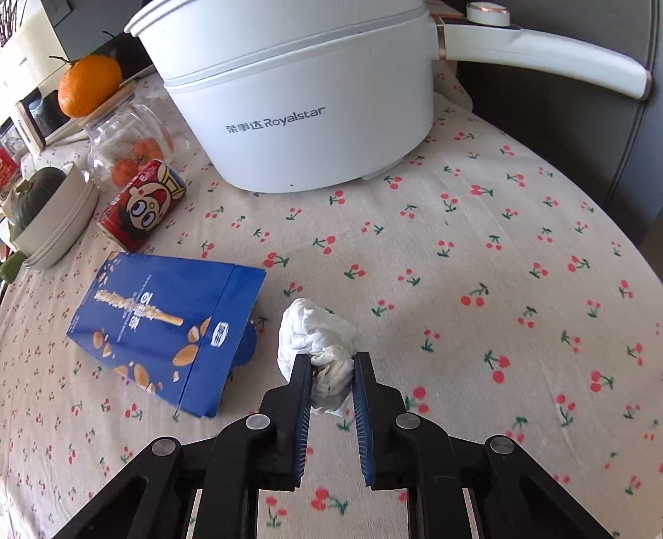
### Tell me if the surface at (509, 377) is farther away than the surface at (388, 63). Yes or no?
no

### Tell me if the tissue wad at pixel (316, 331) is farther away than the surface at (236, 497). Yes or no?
yes

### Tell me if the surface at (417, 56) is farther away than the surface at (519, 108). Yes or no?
no

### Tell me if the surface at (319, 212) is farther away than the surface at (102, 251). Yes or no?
no

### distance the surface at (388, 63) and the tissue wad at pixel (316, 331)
distance from the surface at (388, 63) to the tissue wad at pixel (316, 331) is roughly 16.0 cm

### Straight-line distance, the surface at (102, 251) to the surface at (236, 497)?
The 3D distance between the surface at (102, 251) and the surface at (236, 497) comes to 33.7 cm.

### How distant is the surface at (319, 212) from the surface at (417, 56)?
A straight line from the surface at (417, 56) to the surface at (319, 212) would be 13.5 cm long.

